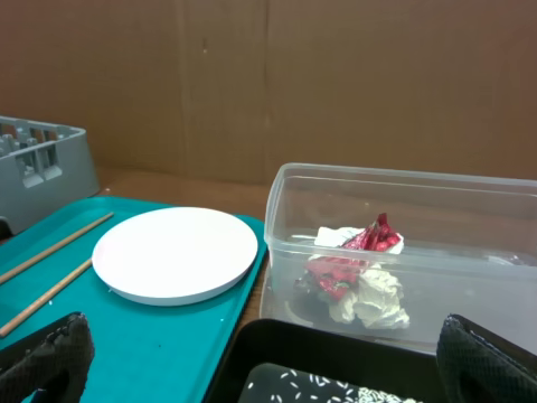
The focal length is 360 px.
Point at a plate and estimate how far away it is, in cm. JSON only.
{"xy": [175, 253], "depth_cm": 43.4}
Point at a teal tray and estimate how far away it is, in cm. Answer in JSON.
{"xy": [160, 343], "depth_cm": 31.9}
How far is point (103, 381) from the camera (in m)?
0.283
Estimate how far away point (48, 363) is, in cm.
7.7
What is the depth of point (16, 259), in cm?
42.2
